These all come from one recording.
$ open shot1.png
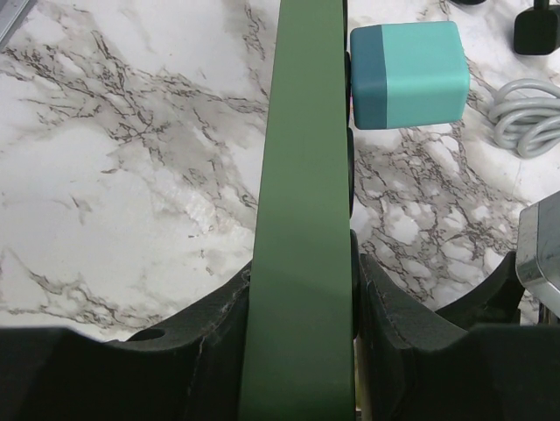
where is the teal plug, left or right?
right
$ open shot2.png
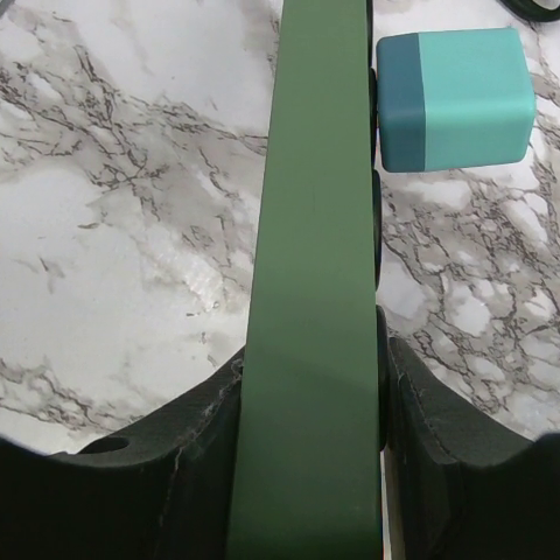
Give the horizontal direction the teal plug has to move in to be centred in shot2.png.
left
